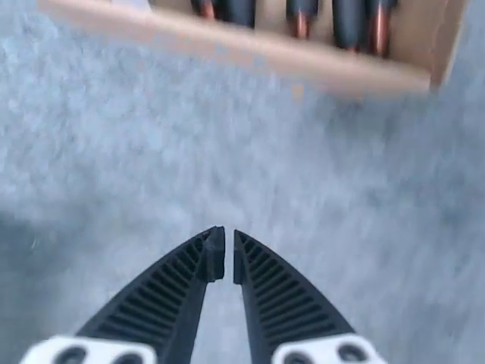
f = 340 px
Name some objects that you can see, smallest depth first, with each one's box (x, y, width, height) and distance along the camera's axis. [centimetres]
1. black and orange screwdriver: [333, 0, 33, 52]; 19.6 cm
2. black and orange screwdriver: [367, 0, 32, 58]; 19.7 cm
3. black and orange screwdriver: [286, 0, 32, 39]; 20.2 cm

